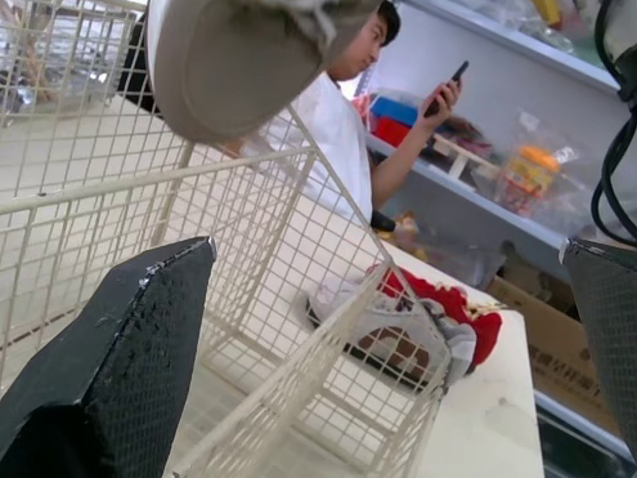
Q1. Tell which is farther away: pixel <577, 253> or pixel <155, 228>.
a: pixel <155, 228>
b: pixel <577, 253>
A1. a

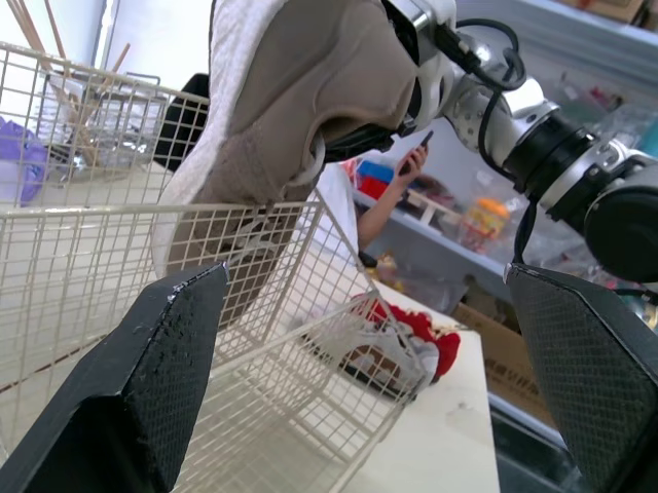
Q2. Tell which is farther away: pixel <402, 324> or pixel <302, 42>.
a: pixel <402, 324>
b: pixel <302, 42>
A2. a

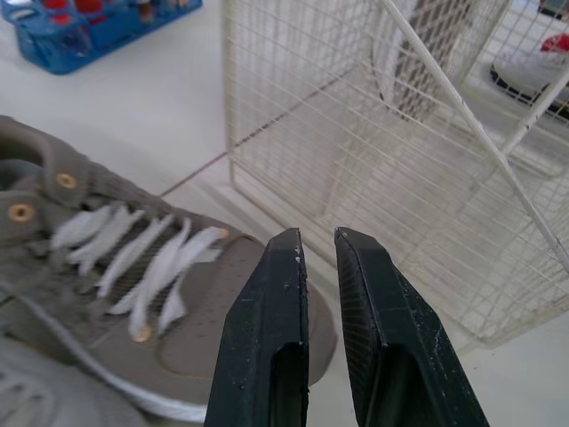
Q3. Tell which is farther away: pixel <147, 223> or pixel <259, 279>.
a: pixel <259, 279>
b: pixel <147, 223>
A3. b

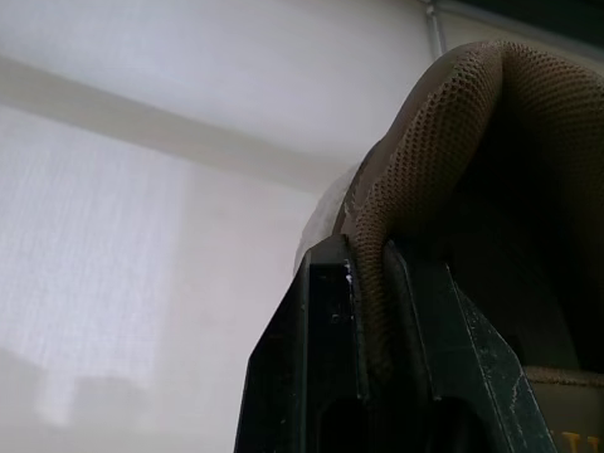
Q4. Tell which is farther away: pixel <480, 365> or pixel <487, 128>.
a: pixel <480, 365>
b: pixel <487, 128>
A4. b

